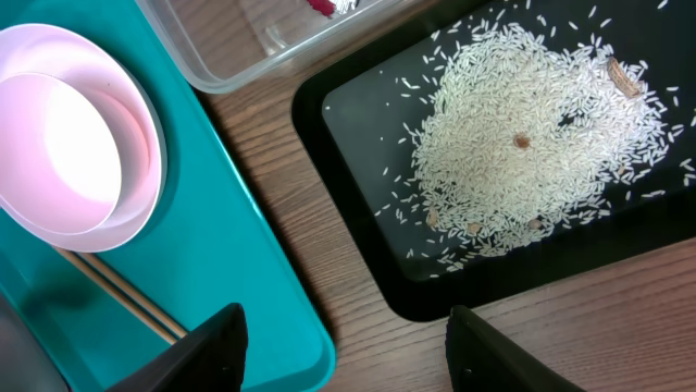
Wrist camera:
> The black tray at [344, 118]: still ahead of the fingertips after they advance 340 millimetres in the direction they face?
No
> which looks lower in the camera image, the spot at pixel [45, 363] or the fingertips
The spot at pixel [45, 363]
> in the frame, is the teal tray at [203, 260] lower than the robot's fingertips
No
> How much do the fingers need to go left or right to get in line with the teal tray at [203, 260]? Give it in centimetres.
Left: 13 centimetres
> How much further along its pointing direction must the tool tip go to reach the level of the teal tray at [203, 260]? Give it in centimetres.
19 centimetres
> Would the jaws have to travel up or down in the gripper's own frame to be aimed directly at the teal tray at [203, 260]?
Down
